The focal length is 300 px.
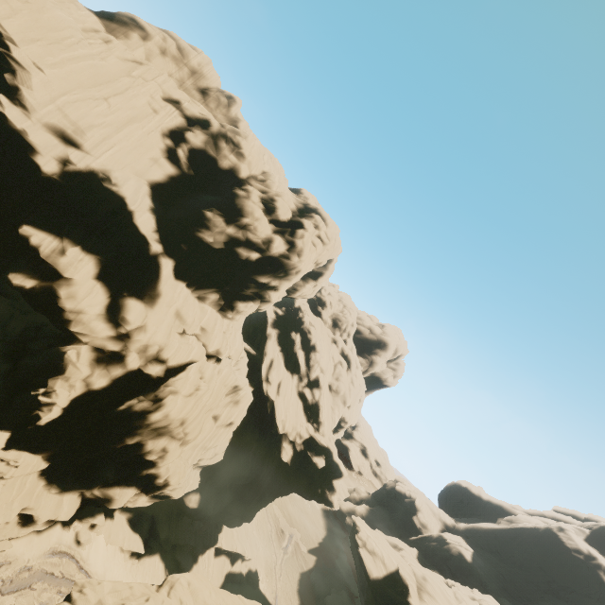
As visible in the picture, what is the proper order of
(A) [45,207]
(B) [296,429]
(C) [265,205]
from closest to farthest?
(A) [45,207] → (C) [265,205] → (B) [296,429]

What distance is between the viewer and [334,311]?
62750 millimetres

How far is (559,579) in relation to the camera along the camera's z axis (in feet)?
179

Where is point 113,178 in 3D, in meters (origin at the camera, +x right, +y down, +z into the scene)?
(-14.81, -9.76, 23.75)

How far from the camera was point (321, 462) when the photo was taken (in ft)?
136

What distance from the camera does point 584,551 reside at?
186ft

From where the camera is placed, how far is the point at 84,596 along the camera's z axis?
1788cm

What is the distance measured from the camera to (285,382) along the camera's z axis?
44.7 metres

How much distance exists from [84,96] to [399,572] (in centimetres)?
6252

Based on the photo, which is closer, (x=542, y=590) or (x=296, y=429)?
(x=296, y=429)

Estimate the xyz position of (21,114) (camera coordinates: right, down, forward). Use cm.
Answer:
(-1926, -1285, 2072)

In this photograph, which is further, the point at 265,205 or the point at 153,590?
the point at 265,205

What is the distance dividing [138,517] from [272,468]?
16.4 meters

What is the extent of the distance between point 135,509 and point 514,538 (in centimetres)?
7507

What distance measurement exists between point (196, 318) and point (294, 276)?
35.1 ft

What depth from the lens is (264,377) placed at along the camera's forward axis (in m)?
42.8

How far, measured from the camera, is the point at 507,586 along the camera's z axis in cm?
5625

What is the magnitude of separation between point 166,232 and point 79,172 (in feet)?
23.9

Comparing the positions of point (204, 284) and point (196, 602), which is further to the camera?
point (204, 284)

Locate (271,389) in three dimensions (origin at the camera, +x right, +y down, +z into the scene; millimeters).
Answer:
(-4291, 12213, 42250)

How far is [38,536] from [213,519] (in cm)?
2204

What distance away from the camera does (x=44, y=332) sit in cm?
2283

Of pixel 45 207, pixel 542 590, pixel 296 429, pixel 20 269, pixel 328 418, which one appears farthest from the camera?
pixel 542 590
